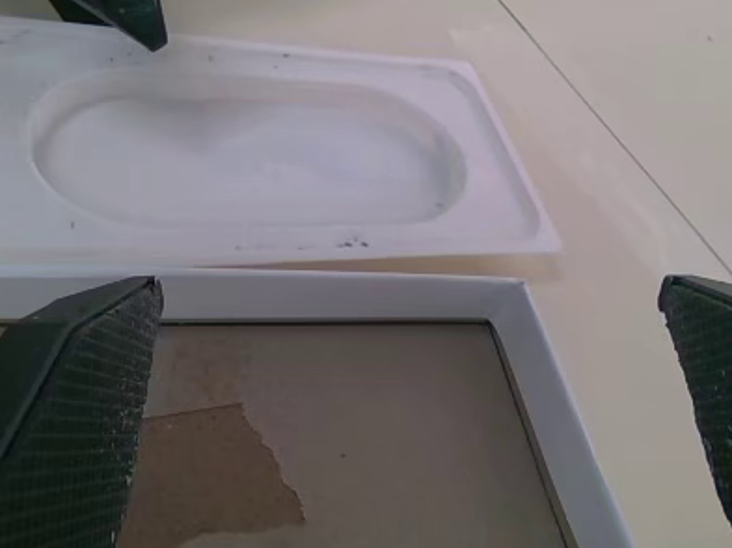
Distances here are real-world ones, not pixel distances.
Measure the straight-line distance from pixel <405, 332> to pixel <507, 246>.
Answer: About 5.0 centimetres
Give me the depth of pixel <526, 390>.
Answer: About 20.1 centimetres
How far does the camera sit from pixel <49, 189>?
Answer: About 18.8 centimetres
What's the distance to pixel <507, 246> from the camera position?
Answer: About 23.0 centimetres
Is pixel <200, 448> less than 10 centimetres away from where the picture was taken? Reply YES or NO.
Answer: NO
